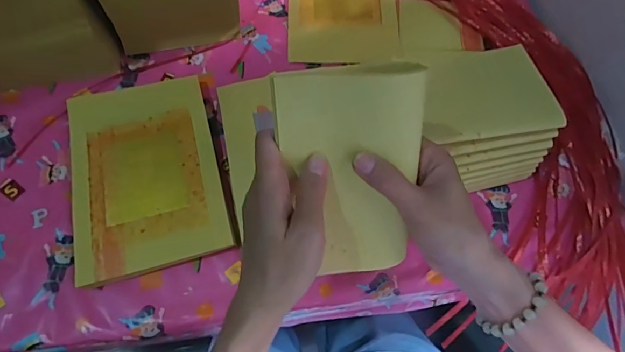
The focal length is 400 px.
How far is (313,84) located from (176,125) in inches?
10.86

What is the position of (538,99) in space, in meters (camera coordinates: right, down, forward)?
(0.248, -0.085, 0.430)

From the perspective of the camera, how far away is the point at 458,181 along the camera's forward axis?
296mm

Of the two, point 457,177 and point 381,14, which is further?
point 381,14

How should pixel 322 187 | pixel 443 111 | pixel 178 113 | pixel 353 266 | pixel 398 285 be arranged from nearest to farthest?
pixel 322 187 < pixel 353 266 < pixel 398 285 < pixel 178 113 < pixel 443 111

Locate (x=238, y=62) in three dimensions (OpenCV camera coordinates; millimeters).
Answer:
(-101, -157, 541)

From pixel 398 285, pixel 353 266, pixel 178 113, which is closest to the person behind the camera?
pixel 353 266

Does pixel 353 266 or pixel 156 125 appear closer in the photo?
pixel 353 266

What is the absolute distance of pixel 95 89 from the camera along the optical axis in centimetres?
51.8

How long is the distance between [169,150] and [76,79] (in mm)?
175

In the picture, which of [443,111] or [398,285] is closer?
[398,285]

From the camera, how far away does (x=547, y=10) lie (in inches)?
23.22

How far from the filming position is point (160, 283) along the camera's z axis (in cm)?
43.4

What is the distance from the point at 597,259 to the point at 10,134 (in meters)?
0.698

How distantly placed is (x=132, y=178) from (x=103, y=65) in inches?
7.03

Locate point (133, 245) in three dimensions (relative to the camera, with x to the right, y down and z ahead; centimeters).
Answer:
(-18.9, 7.2, 42.7)

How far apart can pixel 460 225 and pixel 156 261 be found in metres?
0.310

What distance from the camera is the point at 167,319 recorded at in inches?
16.51

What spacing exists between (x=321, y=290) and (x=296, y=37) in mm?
349

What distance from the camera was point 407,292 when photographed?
44.1 centimetres

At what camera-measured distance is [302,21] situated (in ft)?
1.880

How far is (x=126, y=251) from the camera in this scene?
0.425 meters

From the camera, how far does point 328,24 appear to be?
1.882 feet
